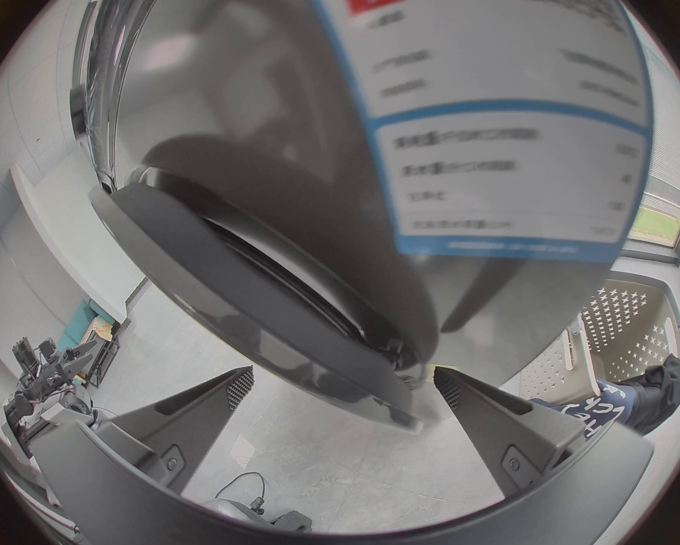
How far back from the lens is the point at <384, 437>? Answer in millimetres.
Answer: 445 mm
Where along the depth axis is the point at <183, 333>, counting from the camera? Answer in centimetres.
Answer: 114 cm
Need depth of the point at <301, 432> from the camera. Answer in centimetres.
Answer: 52 cm
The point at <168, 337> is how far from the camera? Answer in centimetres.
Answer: 115 cm
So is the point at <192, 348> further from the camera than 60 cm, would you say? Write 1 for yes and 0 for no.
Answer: 1
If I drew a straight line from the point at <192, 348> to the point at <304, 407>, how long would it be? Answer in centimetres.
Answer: 90 cm
